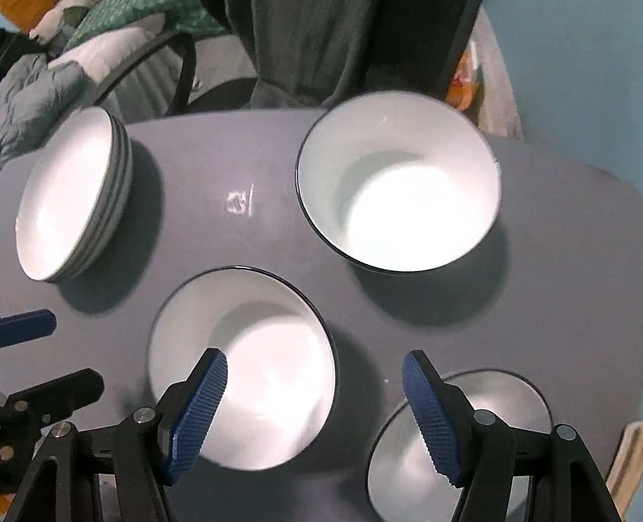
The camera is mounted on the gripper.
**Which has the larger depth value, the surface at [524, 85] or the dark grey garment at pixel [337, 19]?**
surface at [524, 85]

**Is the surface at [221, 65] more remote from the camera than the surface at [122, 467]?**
Yes

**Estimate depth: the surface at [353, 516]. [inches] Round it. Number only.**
7

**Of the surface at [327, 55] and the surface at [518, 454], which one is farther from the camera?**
surface at [327, 55]

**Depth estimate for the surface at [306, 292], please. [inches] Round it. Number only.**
8

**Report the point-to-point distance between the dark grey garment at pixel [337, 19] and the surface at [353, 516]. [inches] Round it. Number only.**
18

